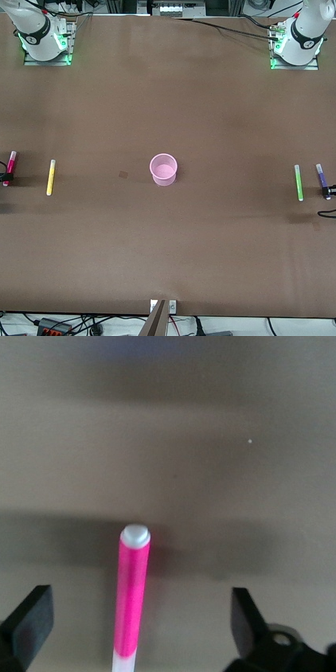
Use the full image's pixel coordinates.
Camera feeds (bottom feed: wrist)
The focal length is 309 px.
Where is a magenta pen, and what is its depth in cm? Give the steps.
Position in the image: (130, 602)
Edge pixels: (116, 597), (143, 600)
Size in pixels = sqrt((143 - 116)^2 + (600 - 597)^2) = 27 px
Real size ≈ 1.6 cm
Depth = focal length * real size / size in pixels = 309 * 1.6 / 27 = 18.3 cm
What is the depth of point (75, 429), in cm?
14.3
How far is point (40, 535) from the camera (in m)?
0.171
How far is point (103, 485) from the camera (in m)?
0.156
